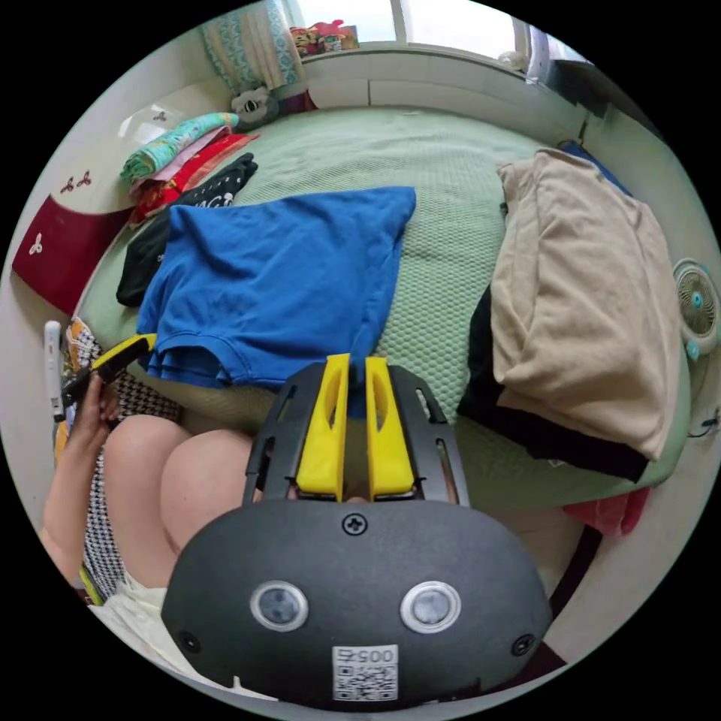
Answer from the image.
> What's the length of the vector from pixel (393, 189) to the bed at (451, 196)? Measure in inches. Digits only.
3.9
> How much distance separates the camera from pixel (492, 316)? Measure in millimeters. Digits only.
141
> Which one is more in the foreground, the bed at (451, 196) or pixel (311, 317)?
pixel (311, 317)
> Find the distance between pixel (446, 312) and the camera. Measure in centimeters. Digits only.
20.7
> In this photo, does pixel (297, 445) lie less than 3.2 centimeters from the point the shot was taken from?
no
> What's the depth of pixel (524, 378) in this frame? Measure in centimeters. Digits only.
10.7
